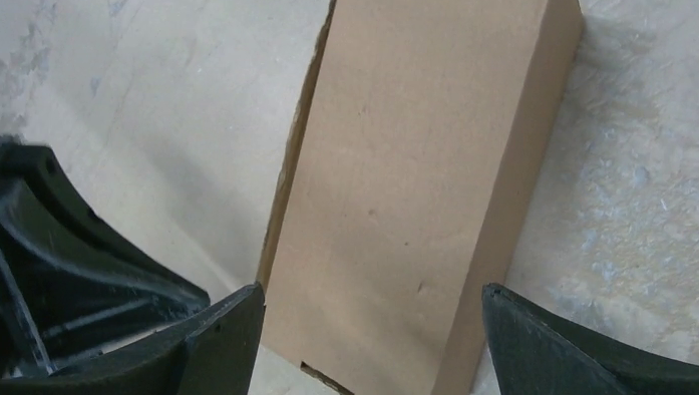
sensor-to-surface at (x=64, y=244) distance ... 20.2 cm
sensor-to-surface at (x=294, y=157) distance ... 20.3 cm
sensor-to-surface at (x=113, y=322) distance ... 23.5 cm
sensor-to-surface at (x=476, y=327) distance ... 18.1 cm
sensor-to-surface at (x=552, y=192) distance ... 18.4 cm
sensor-to-surface at (x=200, y=248) distance ... 31.7 cm
the surface at (x=552, y=192) → the surface at (x=294, y=157) length ... 11.6 cm
